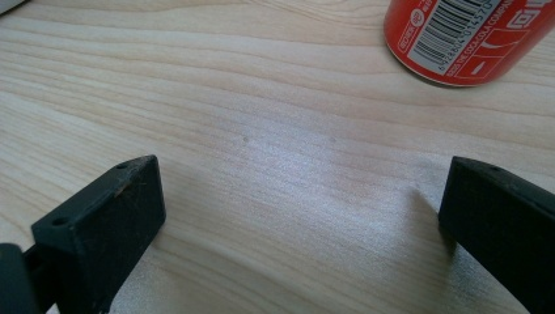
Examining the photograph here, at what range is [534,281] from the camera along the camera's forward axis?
2.44 inches

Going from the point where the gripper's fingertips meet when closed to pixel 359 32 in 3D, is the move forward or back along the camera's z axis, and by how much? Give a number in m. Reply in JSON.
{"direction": "forward", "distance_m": 0.021}

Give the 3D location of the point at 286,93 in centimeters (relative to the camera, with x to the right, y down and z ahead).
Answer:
(0.4, -2.6, 11.8)

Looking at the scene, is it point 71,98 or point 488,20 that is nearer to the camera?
point 488,20

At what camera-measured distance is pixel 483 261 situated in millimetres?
74

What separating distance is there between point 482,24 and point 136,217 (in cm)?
11.6

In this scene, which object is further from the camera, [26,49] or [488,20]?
[26,49]

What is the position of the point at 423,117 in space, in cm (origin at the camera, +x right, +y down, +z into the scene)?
(5.9, -1.6, 11.3)

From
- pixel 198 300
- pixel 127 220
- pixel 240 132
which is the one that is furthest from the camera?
pixel 240 132

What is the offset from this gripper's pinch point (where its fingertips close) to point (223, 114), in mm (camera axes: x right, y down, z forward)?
(-30, -23, 2)

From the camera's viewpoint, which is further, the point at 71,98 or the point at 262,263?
the point at 71,98

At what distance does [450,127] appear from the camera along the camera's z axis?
0.111 metres

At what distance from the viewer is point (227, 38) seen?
0.432 ft

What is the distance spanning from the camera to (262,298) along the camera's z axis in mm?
86

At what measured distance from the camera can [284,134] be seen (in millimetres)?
110

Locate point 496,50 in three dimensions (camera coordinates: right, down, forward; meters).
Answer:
(0.076, -0.037, 0.097)

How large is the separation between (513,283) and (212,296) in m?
0.079

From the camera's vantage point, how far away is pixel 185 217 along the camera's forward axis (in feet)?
0.318

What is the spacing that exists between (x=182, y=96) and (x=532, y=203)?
0.116 metres

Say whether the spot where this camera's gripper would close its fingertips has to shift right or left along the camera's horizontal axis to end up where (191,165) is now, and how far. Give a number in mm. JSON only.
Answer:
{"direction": "left", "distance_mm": 40}

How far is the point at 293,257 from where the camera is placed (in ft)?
0.300

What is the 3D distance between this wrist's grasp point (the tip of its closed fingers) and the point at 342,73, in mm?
48

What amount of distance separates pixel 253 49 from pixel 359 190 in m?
0.078

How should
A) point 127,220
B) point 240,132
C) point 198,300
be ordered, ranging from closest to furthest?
point 127,220 → point 198,300 → point 240,132

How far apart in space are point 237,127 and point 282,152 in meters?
0.020

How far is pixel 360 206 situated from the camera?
0.323 feet

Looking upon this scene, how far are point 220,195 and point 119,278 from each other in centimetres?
4.3
